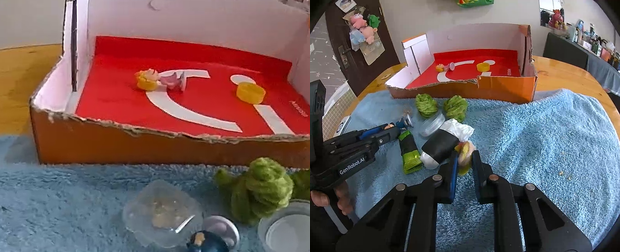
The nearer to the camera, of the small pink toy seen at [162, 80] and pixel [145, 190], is pixel [145, 190].
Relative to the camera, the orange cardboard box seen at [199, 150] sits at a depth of 6 inches.
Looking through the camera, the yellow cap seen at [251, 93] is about 11 inches away.
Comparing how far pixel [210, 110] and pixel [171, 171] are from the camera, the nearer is pixel [171, 171].
